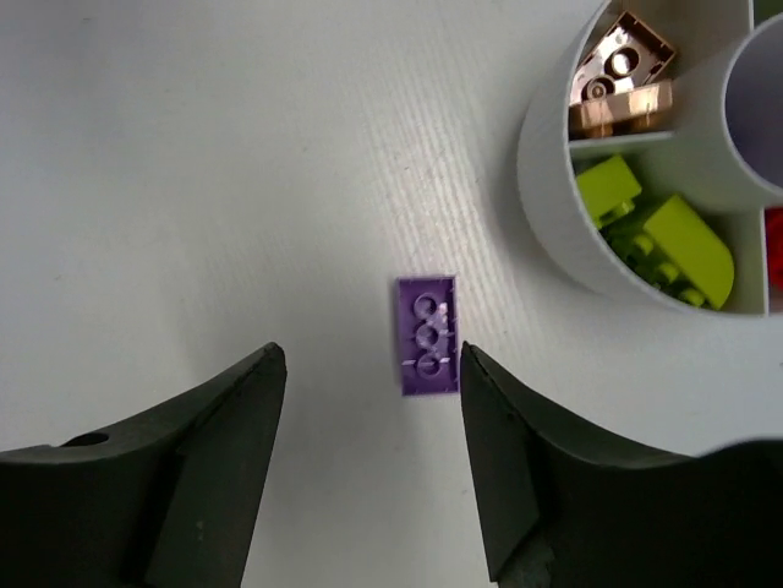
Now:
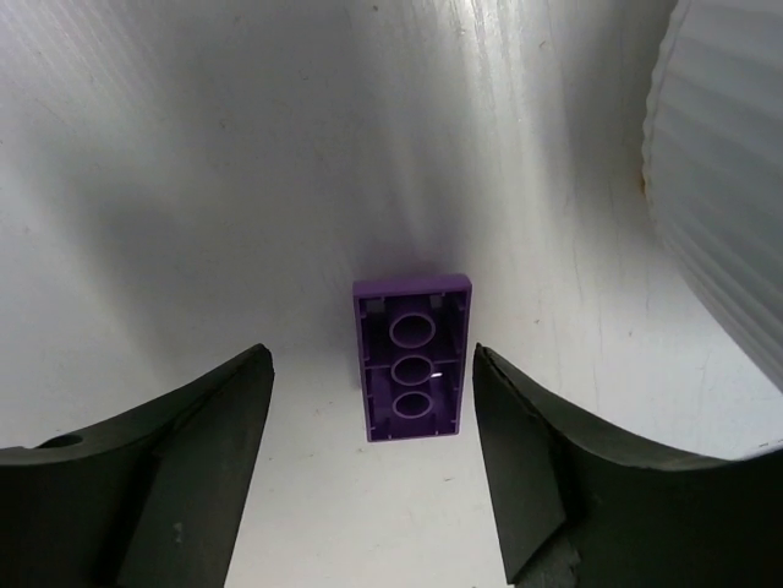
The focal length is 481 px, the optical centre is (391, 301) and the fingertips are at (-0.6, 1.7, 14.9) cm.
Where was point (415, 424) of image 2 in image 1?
[432, 382]
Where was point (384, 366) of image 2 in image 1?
[411, 334]
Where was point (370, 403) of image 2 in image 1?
[401, 364]
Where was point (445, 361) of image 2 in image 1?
[446, 331]
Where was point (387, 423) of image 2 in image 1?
[413, 380]
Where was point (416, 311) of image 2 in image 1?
[427, 291]
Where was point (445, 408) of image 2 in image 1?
[450, 370]
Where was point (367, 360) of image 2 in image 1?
[402, 324]
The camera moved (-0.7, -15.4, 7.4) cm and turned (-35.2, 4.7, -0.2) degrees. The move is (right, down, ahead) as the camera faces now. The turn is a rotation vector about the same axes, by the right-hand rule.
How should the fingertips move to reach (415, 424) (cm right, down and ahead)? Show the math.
In image 1: (432, 382)
Lens distortion: small
Corrected for the turn = (432, 382) rotated by (35.2, -4.7, 0.2) degrees = (393, 70)
Parallax in y = 70 − 424 = -354 px
Pixels from centre = 70 − 301 = -231 px
Depth = (focal length × move down − pixels from centre × move ahead) / parallax = (481 × (-15.4) − (-231) × 7.4) / (-354) = (-7407.4 − (-1709.4)) / (-354) = -5698 / (-354) = 16.1 cm
Right of the camera = (x − centre x) × depth / focal length = (415 − 391) × 16.1 / 481 = 0.8 cm
Down from the camera = (y − centre y) × depth / focal length = (424 − 301) × 16.1 / 481 = 4.1 cm
From the fingertips = (right, down, depth) − fingertips = (0.8, 4.1, 16.1) − (-0.6, 1.7, 14.9) = (1.4, 2.4, 1.2) cm
Would closing now pinch that exact spot? no
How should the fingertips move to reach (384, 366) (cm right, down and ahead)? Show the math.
In image 1: (411, 334)
Lens distortion: small
Corrected for the turn = (411, 334) rotated by (35.2, -4.7, 0.2) degrees = (371, 9)
Parallax in y = 9 − 366 = -357 px
Pixels from centre = 9 − 301 = -292 px
Depth = (focal length × move down − pixels from centre × move ahead) / parallax = (481 × (-15.4) − (-292) × 7.4) / (-357) = (-7407.4 − (-2160.8)) / (-357) = -5246.6 / (-357) = 14.7 cm
Right of the camera = (x − centre x) × depth / focal length = (384 − 391) × 14.7 / 481 = -0.2 cm
Down from the camera = (y − centre y) × depth / focal length = (366 − 301) × 14.7 / 481 = 2.0 cm
From the fingertips = (right, down, depth) − fingertips = (-0.2, 2.0, 14.7) − (-0.6, 1.7, 14.9) = (0.4, 0.3, -0.2) cm
Would closing now pinch that exact spot? yes
